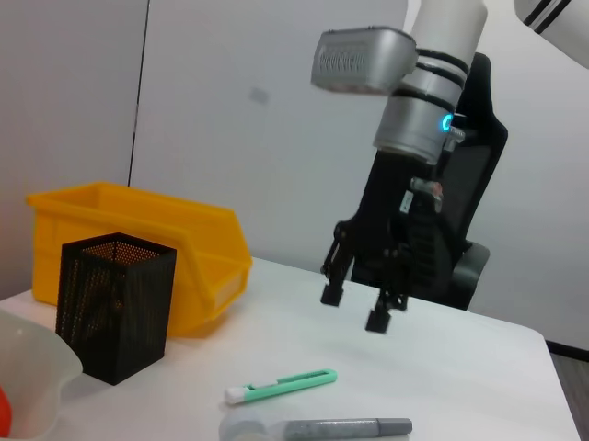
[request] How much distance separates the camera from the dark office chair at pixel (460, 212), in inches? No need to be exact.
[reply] 65 inches
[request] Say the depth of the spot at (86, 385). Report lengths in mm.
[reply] 476 millimeters
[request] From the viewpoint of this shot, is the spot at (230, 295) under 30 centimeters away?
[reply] No
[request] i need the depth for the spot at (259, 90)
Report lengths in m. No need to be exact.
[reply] 0.88 meters
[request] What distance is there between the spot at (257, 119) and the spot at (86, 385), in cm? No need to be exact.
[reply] 52 centimeters
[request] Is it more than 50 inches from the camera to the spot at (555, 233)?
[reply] Yes
